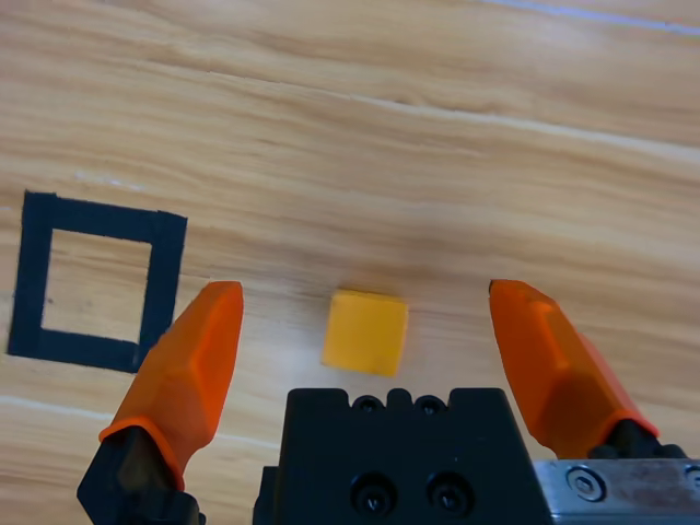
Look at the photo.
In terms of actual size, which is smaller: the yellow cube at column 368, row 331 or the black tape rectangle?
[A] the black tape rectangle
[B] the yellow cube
[B] the yellow cube
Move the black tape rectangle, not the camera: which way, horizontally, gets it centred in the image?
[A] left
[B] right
[B] right
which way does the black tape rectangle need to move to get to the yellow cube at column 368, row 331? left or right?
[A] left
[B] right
[B] right
